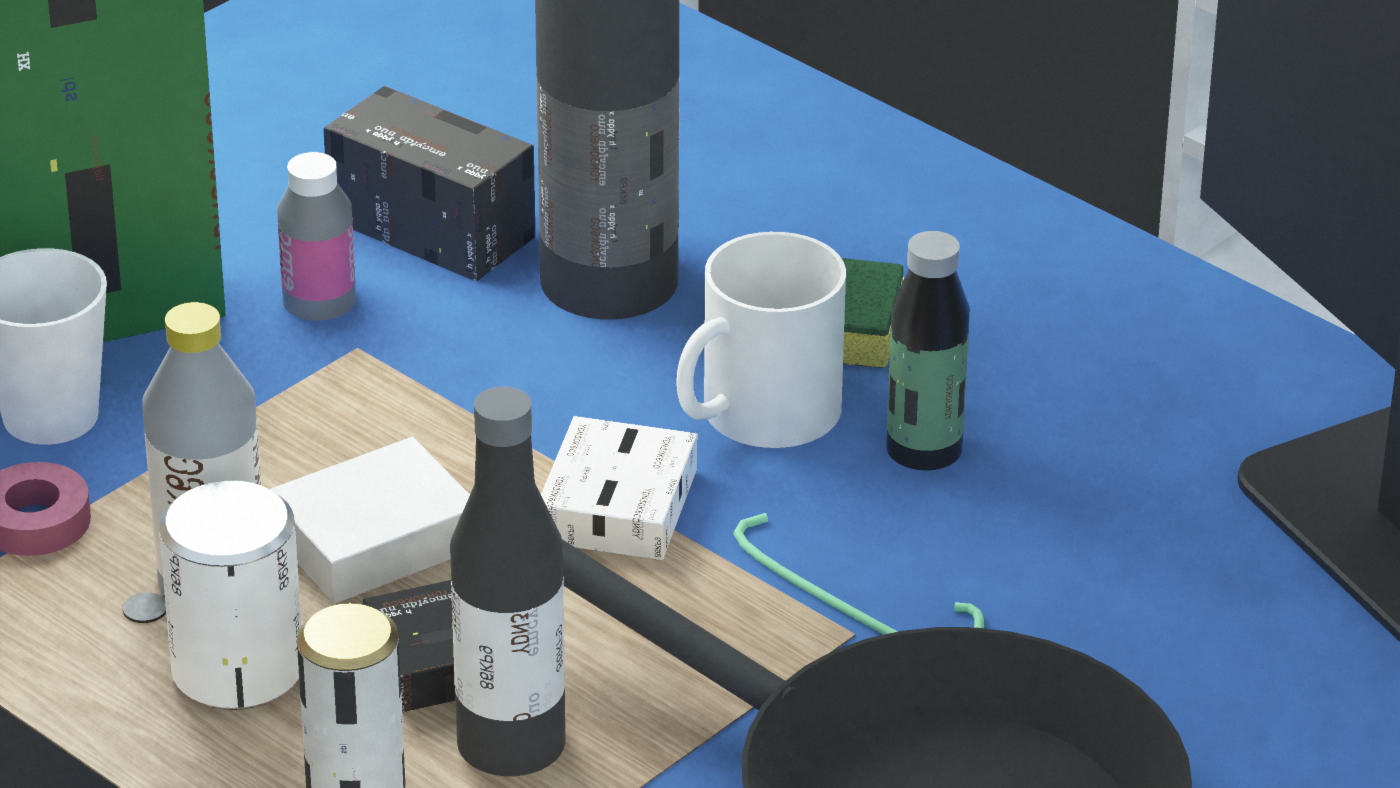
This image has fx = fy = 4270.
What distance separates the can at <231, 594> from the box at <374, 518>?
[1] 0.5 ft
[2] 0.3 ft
1
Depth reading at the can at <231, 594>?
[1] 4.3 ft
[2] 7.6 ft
2
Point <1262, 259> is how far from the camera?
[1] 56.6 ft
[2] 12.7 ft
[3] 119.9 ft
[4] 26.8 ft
2
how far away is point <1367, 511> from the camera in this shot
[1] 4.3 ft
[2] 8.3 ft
2
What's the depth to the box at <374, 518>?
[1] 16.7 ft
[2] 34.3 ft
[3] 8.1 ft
3
